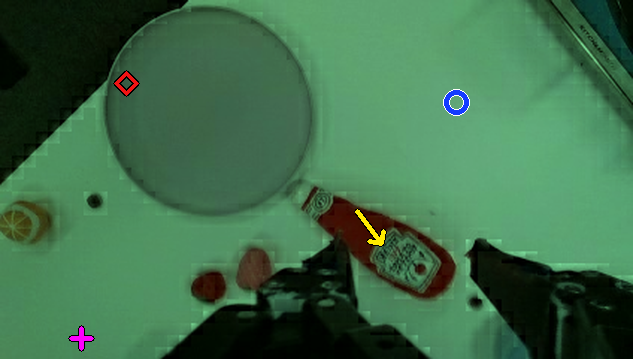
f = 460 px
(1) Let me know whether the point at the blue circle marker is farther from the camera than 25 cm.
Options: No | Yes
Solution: Yes
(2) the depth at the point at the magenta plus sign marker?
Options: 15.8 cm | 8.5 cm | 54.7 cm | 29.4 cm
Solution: 54.7 cm
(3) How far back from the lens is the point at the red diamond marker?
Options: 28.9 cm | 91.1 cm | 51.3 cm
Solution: 51.3 cm
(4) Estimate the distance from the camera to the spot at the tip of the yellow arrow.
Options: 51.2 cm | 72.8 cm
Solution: 51.2 cm
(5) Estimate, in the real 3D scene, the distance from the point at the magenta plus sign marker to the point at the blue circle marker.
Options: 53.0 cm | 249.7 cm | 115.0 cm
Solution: 53.0 cm
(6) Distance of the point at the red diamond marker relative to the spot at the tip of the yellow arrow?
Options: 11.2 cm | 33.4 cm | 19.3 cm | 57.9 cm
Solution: 33.4 cm
